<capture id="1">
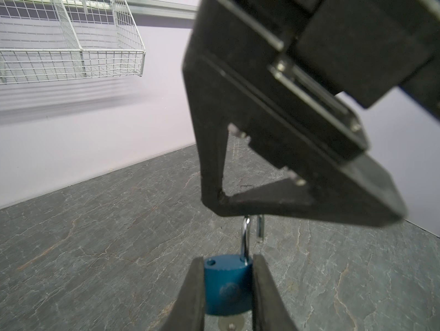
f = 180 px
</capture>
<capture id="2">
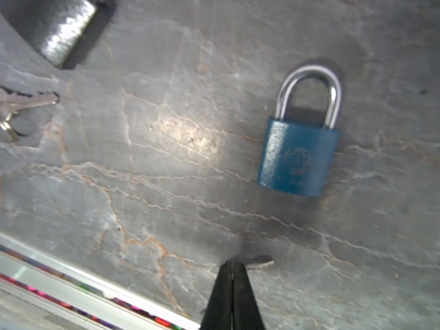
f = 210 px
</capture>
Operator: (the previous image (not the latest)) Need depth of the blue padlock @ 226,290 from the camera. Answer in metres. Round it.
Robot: 0.08 m.
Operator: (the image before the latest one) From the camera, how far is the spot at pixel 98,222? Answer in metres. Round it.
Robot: 0.41 m.
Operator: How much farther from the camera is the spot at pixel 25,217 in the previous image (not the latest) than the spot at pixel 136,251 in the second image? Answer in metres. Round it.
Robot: 0.29 m.
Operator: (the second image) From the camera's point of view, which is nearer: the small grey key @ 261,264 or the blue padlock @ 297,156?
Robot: The blue padlock.
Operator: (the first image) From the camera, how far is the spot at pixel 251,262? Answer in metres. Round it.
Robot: 0.09 m.
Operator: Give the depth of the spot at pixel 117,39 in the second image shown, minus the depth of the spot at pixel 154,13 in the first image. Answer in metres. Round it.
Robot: -0.39 m.
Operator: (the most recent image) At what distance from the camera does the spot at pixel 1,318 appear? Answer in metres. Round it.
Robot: 0.19 m.
